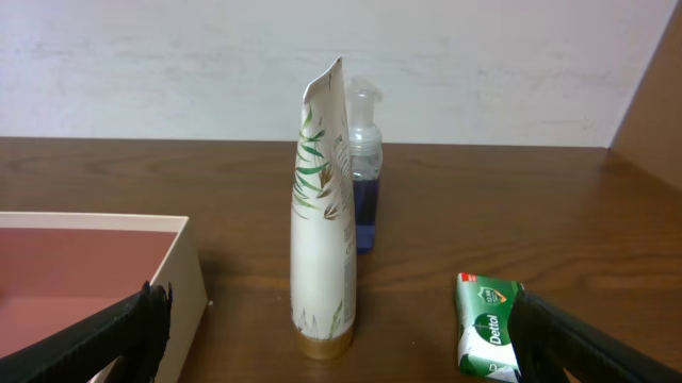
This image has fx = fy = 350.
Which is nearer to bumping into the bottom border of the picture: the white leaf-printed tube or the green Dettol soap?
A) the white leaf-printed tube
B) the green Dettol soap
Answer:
B
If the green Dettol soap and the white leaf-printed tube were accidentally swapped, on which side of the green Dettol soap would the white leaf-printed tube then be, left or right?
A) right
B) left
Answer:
A
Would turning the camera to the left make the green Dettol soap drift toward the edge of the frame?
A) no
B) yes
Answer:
B
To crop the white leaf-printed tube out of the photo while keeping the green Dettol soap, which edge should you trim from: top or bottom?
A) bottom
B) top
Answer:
B
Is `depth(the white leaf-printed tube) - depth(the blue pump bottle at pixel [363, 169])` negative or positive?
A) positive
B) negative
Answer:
B
